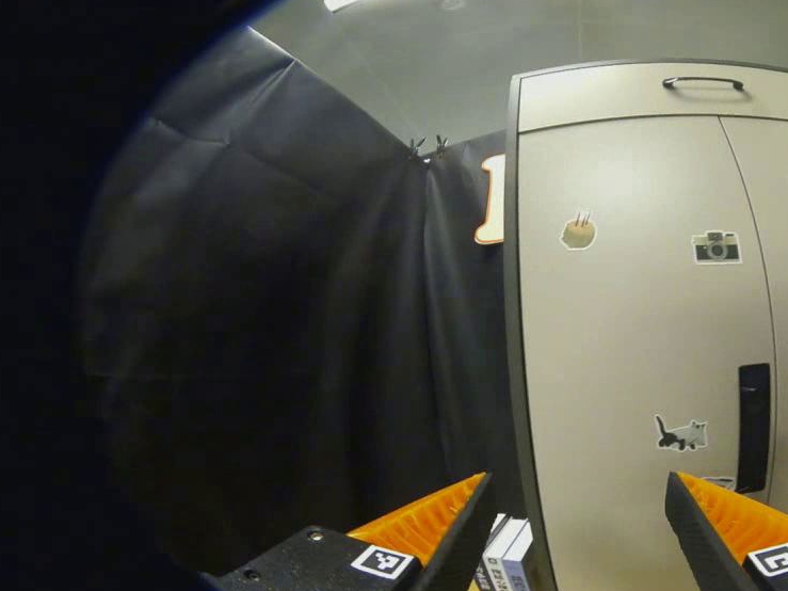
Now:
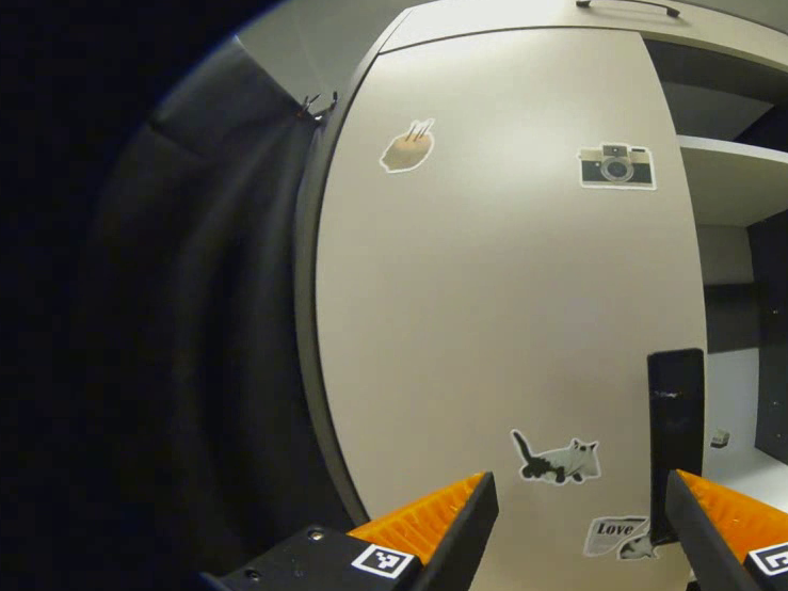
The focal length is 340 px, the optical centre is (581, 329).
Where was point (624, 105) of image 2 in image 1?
[716, 194]
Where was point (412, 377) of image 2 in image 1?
[593, 382]
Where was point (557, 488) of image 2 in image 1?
[677, 455]
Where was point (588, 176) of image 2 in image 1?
[699, 256]
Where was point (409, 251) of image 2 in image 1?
[591, 304]
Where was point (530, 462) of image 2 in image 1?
[664, 436]
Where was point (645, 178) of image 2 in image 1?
[735, 255]
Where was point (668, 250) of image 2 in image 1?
[749, 302]
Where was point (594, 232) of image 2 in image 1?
[705, 293]
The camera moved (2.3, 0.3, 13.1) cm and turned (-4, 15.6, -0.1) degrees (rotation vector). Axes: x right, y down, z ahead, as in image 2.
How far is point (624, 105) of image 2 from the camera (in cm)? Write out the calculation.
Same point in image 1: (716, 194)
Lens distortion: too large to triangulate
Estimated depth: about 18.5 cm
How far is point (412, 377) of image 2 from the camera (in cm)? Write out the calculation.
Same point in image 1: (593, 382)
Lens distortion: too large to triangulate
Estimated depth: about 18.0 cm
